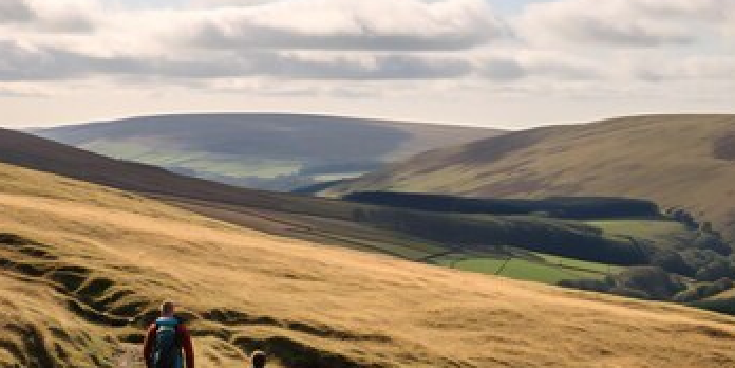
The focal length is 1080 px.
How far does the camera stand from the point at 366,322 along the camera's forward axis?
63.4 meters

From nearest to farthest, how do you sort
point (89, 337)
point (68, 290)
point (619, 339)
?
point (89, 337)
point (68, 290)
point (619, 339)

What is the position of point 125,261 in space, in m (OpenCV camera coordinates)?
(-14.49, 4.62, 65.69)

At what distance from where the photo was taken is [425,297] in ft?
255

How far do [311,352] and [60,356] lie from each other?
14.7 m

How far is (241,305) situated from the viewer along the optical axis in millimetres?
61639

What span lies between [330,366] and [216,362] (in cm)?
750

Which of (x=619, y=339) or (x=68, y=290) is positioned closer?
(x=68, y=290)

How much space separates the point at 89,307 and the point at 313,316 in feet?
42.8

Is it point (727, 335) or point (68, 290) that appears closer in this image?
point (68, 290)

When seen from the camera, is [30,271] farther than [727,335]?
No

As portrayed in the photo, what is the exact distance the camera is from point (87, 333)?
158ft

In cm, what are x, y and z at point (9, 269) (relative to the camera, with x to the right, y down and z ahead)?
(-1910, 456, 5871)

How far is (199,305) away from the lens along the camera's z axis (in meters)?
59.8

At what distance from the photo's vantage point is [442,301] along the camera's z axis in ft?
250

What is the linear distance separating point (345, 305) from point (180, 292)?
12.4 m

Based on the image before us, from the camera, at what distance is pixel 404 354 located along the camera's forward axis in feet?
187

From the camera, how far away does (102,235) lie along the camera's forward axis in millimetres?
78368

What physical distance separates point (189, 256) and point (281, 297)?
13.0 meters

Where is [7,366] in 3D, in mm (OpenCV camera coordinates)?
(-12437, 6315, 38076)

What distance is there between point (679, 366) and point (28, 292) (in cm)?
3830

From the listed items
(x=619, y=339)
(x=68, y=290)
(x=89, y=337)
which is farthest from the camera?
(x=619, y=339)

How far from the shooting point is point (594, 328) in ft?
236
